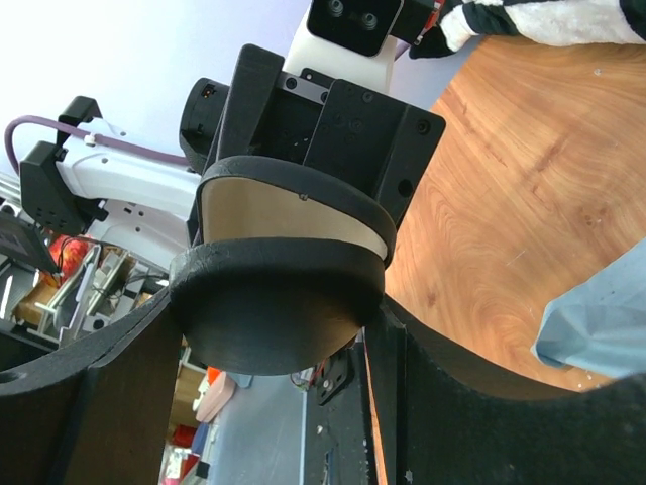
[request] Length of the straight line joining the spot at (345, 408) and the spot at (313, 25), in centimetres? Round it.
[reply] 41 cm.
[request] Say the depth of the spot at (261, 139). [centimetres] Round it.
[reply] 23 cm.
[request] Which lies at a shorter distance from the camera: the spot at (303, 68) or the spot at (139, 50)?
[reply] The spot at (303, 68).
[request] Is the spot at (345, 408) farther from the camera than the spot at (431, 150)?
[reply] Yes.
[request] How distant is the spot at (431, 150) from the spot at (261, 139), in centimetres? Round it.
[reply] 9 cm.
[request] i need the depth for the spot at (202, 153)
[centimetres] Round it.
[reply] 31 cm.
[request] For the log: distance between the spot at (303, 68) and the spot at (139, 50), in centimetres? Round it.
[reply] 58 cm.
